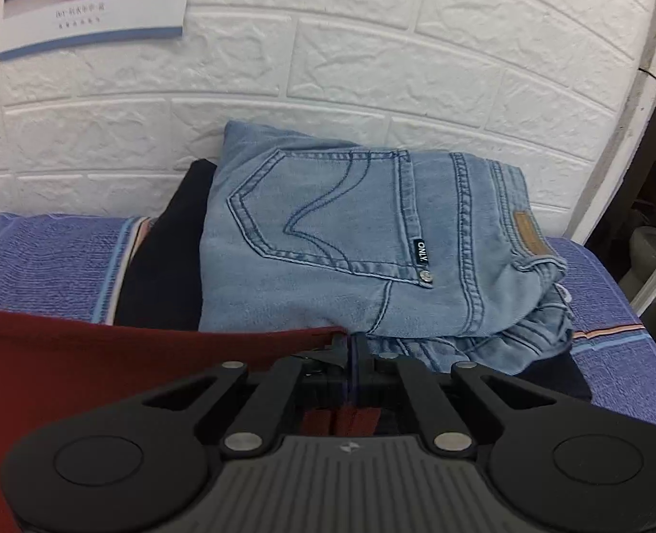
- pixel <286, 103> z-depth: 26.2 cm.
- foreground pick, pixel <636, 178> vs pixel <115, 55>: Pixel <115, 55>.
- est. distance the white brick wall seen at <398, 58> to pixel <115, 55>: 22.3 cm.
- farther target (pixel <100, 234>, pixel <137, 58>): Pixel <100, 234>.
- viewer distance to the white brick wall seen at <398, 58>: 24.3 cm.
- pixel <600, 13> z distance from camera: 20.0 cm.
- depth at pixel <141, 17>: 19.2 cm.
